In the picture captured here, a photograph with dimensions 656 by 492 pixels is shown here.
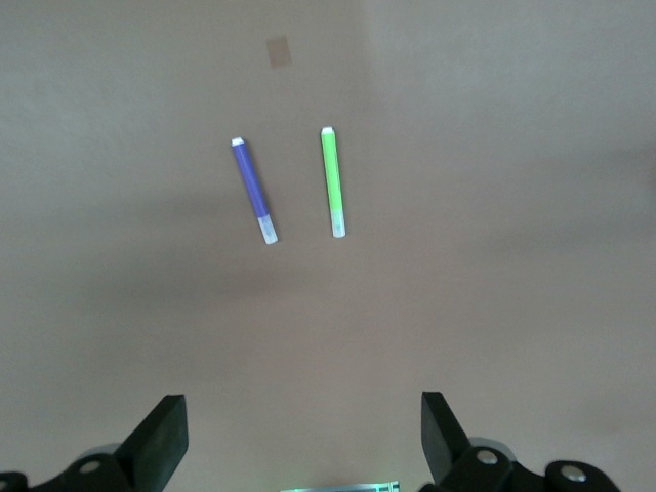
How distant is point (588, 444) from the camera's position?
61.4 cm

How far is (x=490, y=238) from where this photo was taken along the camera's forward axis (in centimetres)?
50.9

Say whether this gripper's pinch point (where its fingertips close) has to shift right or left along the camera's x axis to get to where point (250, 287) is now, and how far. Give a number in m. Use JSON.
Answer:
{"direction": "left", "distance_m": 0.097}

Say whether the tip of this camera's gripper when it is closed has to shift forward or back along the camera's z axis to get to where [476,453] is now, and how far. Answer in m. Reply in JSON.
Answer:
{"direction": "back", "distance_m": 0.058}

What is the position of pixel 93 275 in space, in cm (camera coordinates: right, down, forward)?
(-31.3, 3.3, 52.0)

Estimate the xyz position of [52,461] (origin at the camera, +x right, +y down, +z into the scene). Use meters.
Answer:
(-0.435, 0.331, 0.617)

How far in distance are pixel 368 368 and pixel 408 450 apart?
16.4 cm

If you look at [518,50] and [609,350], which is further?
[609,350]

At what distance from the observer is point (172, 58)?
0.441 metres

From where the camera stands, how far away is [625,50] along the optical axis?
0.442m

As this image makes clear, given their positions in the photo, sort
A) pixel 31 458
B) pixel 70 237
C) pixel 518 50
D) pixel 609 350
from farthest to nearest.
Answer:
1. pixel 31 458
2. pixel 609 350
3. pixel 70 237
4. pixel 518 50

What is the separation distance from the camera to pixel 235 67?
44.5cm

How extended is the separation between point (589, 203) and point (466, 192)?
0.520 ft

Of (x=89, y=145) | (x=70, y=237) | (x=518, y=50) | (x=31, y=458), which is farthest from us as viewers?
(x=31, y=458)

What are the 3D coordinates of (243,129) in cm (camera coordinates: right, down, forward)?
(-10.3, -14.2, 46.6)

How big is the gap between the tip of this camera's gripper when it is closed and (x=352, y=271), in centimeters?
36.1

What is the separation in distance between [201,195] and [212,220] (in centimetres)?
3.4

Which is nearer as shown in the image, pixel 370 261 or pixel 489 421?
pixel 370 261

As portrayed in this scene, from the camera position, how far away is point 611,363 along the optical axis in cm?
56.8

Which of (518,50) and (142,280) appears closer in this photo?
(518,50)

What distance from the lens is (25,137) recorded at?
46.6 centimetres

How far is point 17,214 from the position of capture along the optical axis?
0.494m

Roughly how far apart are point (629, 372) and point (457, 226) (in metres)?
0.352

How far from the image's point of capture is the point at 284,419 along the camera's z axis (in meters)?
0.595

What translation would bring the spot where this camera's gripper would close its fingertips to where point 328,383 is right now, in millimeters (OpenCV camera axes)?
(6, 131, 412)

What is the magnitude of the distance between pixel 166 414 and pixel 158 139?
41.2cm

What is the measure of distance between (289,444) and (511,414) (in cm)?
34.1
